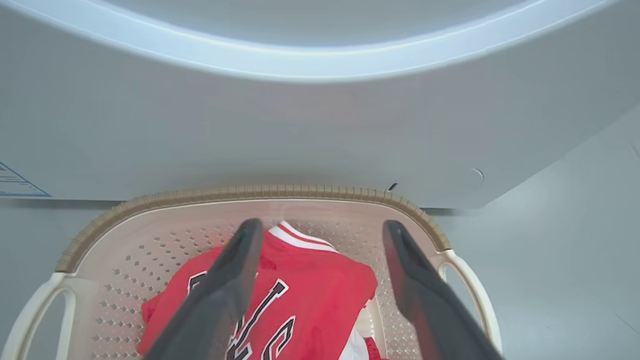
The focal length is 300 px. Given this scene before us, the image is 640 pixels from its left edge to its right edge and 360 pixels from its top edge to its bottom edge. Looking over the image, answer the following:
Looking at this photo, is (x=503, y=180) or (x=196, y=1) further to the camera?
(x=503, y=180)

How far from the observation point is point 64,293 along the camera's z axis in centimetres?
18.6

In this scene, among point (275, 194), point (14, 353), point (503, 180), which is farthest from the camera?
point (503, 180)

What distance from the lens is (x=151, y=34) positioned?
159mm

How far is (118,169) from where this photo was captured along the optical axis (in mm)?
264

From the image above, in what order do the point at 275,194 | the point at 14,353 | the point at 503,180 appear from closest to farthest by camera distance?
the point at 14,353 → the point at 275,194 → the point at 503,180

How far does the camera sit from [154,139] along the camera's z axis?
0.745 feet

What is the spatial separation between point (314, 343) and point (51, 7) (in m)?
0.24

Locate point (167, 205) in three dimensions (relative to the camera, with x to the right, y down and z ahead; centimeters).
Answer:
(-11.0, 1.9, 22.3)

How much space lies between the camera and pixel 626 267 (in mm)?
425

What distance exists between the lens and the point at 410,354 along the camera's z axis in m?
0.26

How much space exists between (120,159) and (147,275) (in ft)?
0.33

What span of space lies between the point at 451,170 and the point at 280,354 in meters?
0.23

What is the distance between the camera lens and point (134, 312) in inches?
9.93

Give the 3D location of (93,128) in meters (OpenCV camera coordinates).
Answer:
(-0.158, -0.036, 0.212)

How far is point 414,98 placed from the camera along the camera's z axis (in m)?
0.20

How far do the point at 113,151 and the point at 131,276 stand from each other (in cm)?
10.0

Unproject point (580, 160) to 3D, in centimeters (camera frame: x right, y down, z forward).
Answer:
(46.6, -3.5, 51.5)

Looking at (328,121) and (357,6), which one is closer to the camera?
(357,6)

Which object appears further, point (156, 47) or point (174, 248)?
point (174, 248)

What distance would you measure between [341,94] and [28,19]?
0.531 ft

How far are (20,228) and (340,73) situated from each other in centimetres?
38.7

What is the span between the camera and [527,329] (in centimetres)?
35.3
